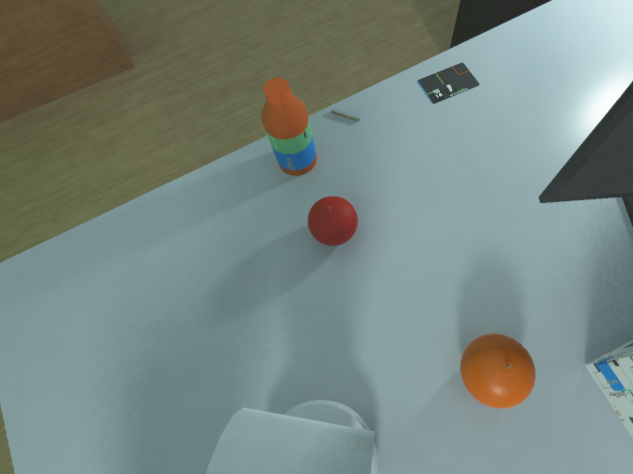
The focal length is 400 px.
If I'm looking through this camera, how far away is the card seen at <447, 83>? Answer in inches.

Somewhere near 24.7in.

I need to know: is the bottle seen at <288, 128> nearer the camera than the surface at <402, 167> is? Write 1 for yes and 0 for no.

1

Give an estimate of the distance between the card seen at <447, 83> and the bottle seen at <288, 128>. Answer in inches.

About 11.8in.

What's the camera's distance to the surface at <128, 9>? Answer in inches.

Roughly 84.8in.

Please give distance of the surface at <574, 16> from the surface at <92, 309>. Answer in inches.

I get 34.6in.

hey which is further back, the surface at <92, 309> or the surface at <523, 397>

The surface at <92, 309> is further.

At what distance from the camera does the surface at <574, 16> appear? Answer in inches.

It's about 25.7in away.

